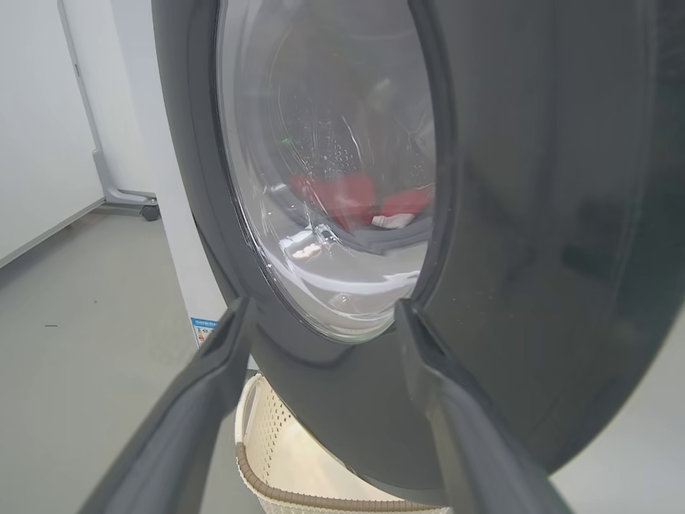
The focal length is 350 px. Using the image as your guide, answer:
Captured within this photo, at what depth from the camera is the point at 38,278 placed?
91.9cm

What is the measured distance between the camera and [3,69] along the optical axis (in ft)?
2.620

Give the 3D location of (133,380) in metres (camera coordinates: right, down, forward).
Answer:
(-0.397, 0.235, 0.637)

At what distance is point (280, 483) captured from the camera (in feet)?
1.523

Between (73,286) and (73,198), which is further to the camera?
(73,198)

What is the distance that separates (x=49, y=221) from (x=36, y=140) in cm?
22.3

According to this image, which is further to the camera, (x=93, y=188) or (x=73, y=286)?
(x=93, y=188)

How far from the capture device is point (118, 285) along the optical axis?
0.897 metres

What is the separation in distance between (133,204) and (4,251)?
1.496ft

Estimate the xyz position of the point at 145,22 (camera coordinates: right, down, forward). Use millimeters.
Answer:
(-201, -240, 353)

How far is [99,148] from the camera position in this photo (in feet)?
3.698

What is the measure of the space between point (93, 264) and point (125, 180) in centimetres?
36.1

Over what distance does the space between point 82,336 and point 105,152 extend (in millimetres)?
698

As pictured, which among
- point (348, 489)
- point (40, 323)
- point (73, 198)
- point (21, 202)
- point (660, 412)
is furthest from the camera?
point (73, 198)

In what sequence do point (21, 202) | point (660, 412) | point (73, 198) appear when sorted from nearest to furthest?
1. point (660, 412)
2. point (21, 202)
3. point (73, 198)

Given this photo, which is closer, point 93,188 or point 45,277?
point 45,277

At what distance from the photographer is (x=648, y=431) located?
562 millimetres

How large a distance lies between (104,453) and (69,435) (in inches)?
3.35

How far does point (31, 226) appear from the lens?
91.4 cm

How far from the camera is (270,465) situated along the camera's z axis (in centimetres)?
46.0

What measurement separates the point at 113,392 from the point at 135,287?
348 millimetres

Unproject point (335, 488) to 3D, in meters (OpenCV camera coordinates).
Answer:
(-0.010, 0.329, 0.476)

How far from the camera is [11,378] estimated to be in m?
0.628
